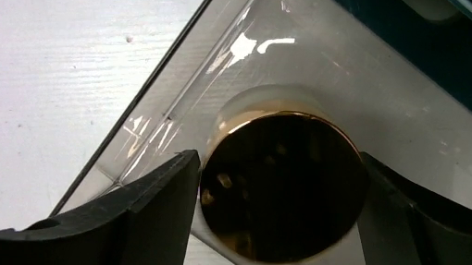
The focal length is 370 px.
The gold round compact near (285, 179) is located 2.5 centimetres from the end effector's fingertips.
